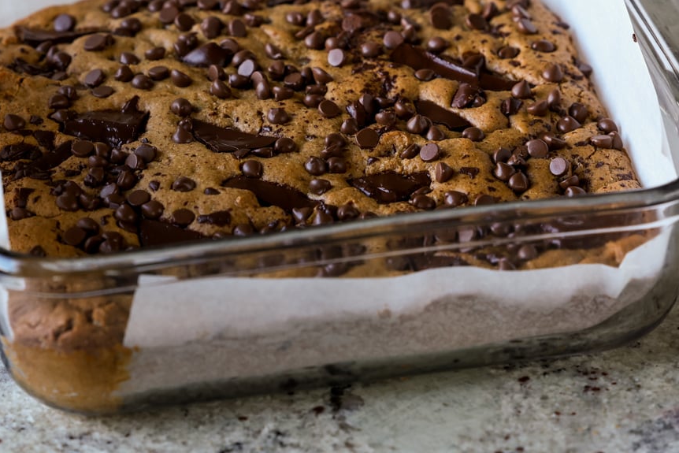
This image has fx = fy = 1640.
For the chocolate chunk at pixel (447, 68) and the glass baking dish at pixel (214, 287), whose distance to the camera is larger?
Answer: the chocolate chunk
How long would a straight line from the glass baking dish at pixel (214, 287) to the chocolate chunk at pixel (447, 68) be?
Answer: 14.0 cm
